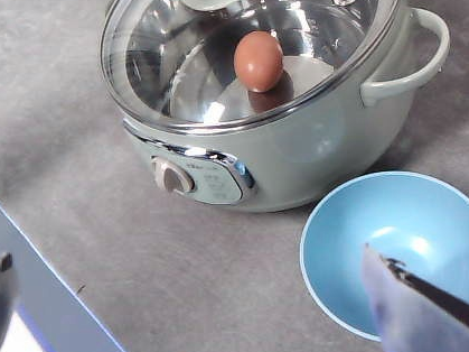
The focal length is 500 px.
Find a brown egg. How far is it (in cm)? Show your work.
Location: (259, 53)
Edge pixels: (258, 31), (258, 91)
Apparent size = 91 - 31 = 60 px
Real size ≈ 5.0 cm
Distance from the camera = focal length · real size / apparent size = 500 · 5.0 / 60 = 41.7 cm
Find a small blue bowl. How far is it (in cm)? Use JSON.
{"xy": [413, 216], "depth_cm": 37.4}
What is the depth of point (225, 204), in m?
0.40
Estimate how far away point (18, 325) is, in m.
0.49
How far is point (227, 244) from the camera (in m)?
0.44
